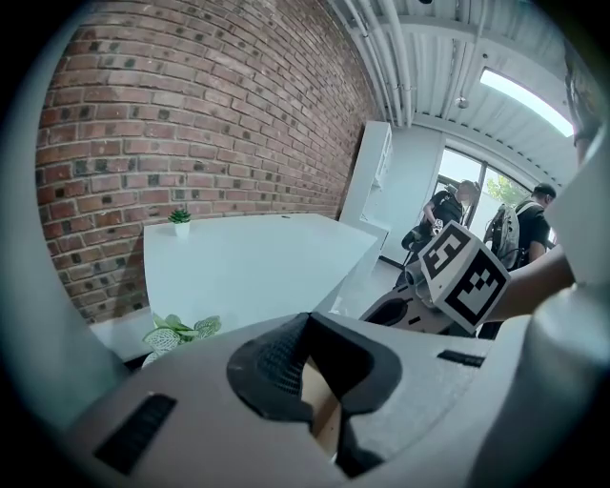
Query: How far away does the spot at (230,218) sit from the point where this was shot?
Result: 26.3 in.
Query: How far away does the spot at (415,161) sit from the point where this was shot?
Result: 82.4 in.
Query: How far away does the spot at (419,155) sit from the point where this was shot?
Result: 79.8 in.
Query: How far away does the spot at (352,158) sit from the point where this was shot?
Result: 61.6 in.
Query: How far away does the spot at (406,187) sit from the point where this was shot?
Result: 89.2 in.
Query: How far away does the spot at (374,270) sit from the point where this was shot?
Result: 92.9 in.
